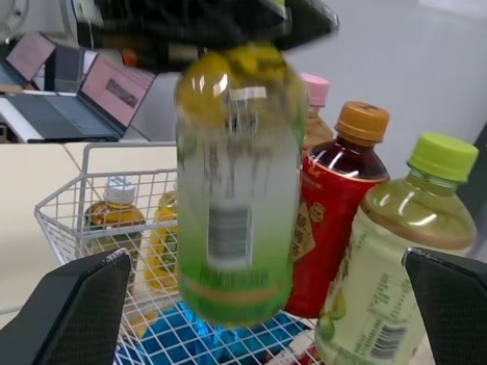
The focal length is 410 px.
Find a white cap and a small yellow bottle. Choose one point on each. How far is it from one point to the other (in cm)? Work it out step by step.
White cap: at (120, 190), depth ≈ 40.5 cm
Small yellow bottle: at (157, 252), depth ≈ 44.9 cm
Gap across the image ≈ 7.0 cm
Depth gap = 44.9 - 40.5 = 4.4 cm
Straight-line distance = √(gap across the image² + depth gap²) = √(7.0² + 4.4²) = 8.3 cm
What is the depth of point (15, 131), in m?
1.015
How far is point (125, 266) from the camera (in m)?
0.101
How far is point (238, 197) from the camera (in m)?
0.181
